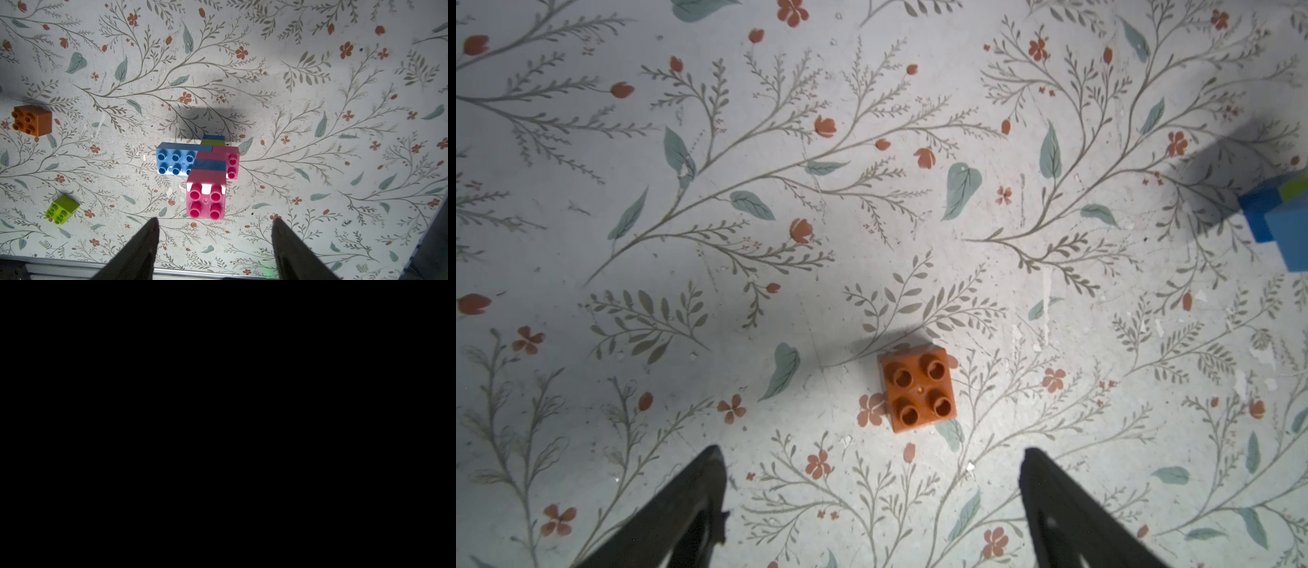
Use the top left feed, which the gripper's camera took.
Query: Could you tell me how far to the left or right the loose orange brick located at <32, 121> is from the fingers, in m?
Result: 0.252 m to the left
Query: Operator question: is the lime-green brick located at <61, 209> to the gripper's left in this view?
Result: yes
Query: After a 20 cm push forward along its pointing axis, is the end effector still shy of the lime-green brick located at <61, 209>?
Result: no
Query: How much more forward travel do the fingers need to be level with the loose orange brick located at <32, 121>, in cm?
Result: about 13.3 cm
